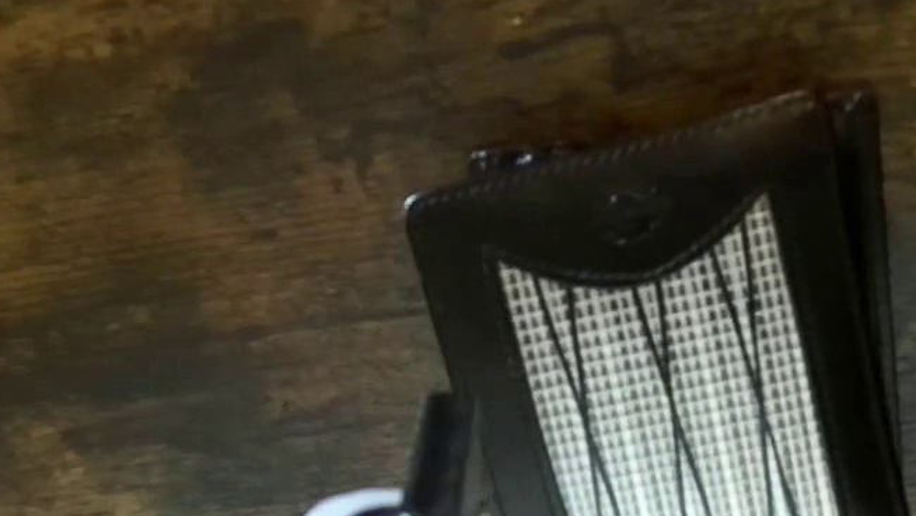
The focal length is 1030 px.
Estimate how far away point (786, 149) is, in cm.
20.3
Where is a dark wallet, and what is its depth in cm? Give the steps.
Position in the image: (657, 286)
Opposite edges: (451, 378), (891, 331)
Size in pixels = √((891 − 451)² + (378 − 331)²) = 443 px
Actual size ≈ 9.6 cm
Distance = focal length × actual size / size in pixels = 1030 × 9.6 / 443 = 22.3 cm
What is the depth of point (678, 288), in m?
0.212
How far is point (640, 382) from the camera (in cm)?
21.8
